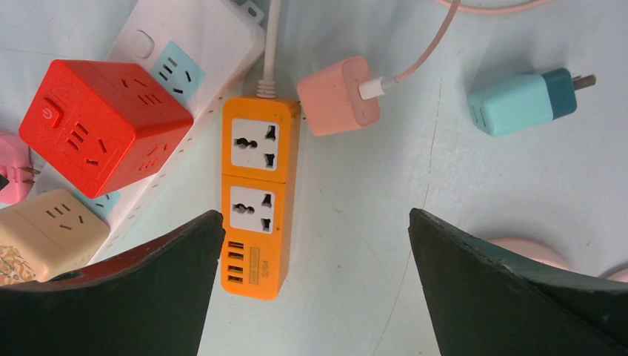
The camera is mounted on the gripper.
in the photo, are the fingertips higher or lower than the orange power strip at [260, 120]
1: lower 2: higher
1
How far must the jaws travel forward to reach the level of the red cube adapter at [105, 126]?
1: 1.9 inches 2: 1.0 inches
1
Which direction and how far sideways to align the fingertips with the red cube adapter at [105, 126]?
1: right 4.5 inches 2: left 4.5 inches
2
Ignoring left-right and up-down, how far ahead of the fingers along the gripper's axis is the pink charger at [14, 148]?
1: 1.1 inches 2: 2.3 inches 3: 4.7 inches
3
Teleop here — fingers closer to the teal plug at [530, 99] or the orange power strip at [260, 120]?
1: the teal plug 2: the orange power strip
2
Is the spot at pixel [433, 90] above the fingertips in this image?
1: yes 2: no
1
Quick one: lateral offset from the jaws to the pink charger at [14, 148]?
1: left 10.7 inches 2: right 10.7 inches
1
